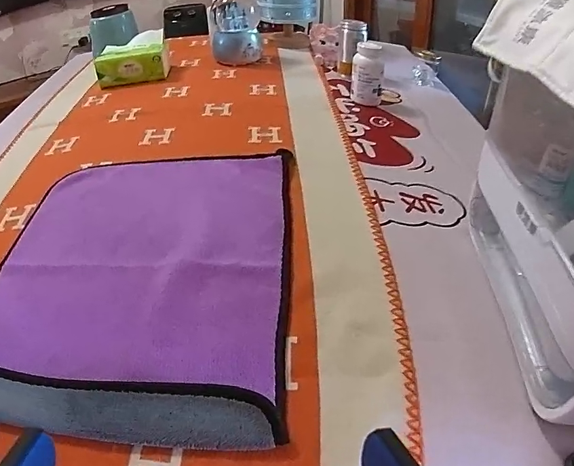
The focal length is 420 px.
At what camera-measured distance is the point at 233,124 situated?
1.910ft

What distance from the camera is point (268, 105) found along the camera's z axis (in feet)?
2.09

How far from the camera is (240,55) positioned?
0.78 m

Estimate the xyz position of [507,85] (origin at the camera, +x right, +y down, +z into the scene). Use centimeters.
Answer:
(19.7, -13.7, 31.4)

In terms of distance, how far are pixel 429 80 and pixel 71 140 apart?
2.217 ft

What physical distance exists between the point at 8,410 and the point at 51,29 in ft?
8.16

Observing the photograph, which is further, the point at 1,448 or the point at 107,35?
the point at 107,35

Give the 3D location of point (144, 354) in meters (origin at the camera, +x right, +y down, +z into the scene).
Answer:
(-0.106, 0.089, 0.286)

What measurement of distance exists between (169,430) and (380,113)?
0.57 metres

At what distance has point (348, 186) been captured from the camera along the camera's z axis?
18.41 inches

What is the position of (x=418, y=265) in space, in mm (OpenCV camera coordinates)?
(126, 27, 381)

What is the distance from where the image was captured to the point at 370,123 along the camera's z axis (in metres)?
0.61

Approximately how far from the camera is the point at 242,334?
1.000 ft

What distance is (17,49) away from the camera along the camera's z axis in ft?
6.54

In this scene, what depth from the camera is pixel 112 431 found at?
0.23 m

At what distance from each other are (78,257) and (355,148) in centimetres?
36.9

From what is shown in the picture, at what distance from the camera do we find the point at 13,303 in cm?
31.4

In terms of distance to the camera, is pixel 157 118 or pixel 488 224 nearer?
pixel 488 224

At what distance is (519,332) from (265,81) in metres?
0.59

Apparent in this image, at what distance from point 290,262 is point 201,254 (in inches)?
3.16

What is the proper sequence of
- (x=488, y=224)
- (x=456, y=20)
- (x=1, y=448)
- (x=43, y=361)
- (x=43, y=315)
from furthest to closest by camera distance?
(x=456, y=20), (x=488, y=224), (x=43, y=315), (x=43, y=361), (x=1, y=448)

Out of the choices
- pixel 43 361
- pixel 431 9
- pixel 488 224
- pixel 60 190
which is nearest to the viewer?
pixel 43 361

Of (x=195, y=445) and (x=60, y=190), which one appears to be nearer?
(x=195, y=445)
